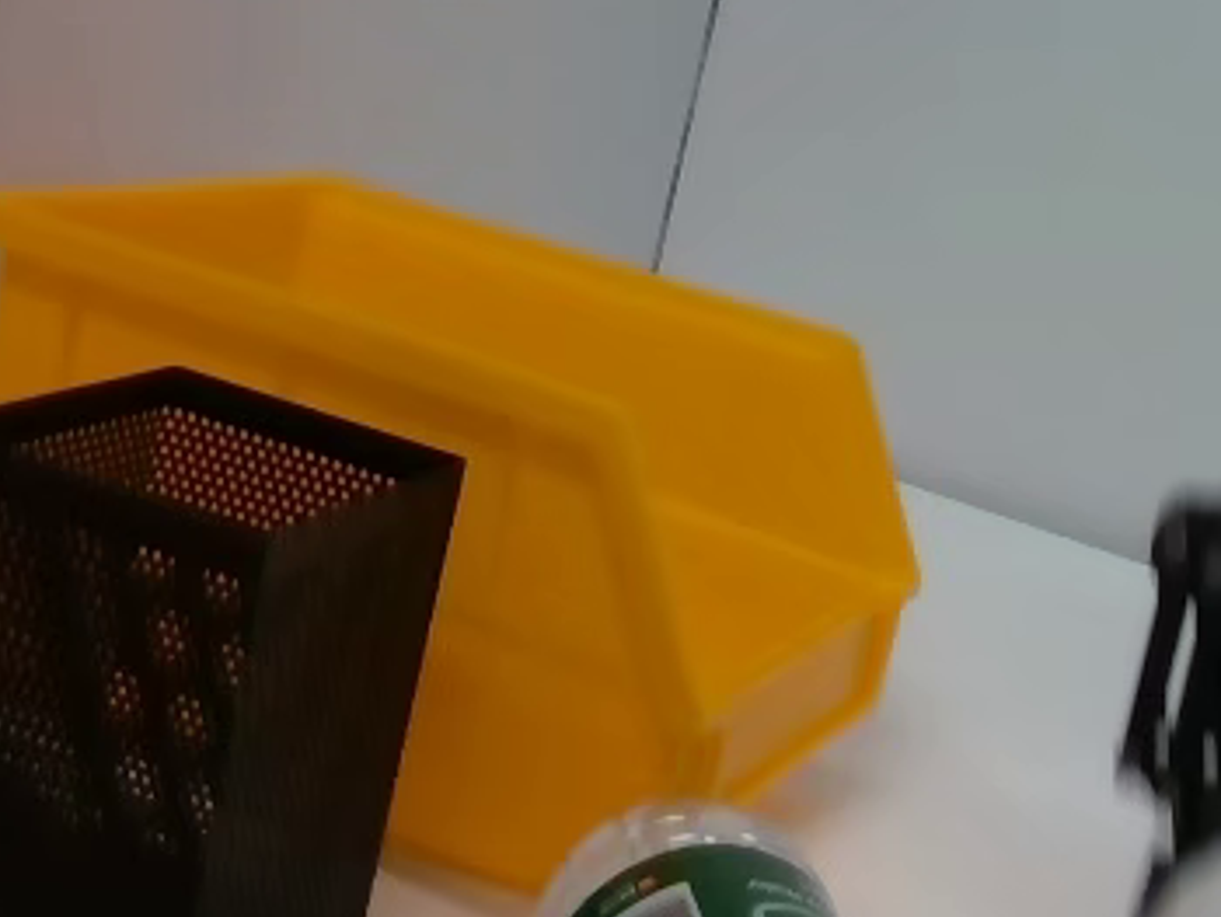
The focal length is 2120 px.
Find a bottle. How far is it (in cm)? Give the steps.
Location: (682, 887)
Endpoints: (549, 889), (825, 889)
Span in the image = 825 - 549 = 276 px
Physical span: about 5.3 cm
Depth = focal length * physical span / span in the image = 2120 * 5.3 / 276 = 40.7 cm
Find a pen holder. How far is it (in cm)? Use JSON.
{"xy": [169, 597], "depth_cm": 37.7}
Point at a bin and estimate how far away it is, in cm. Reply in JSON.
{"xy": [695, 538], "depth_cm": 59.3}
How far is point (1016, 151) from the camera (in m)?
0.914
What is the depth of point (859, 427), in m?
0.585
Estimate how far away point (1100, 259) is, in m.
0.905
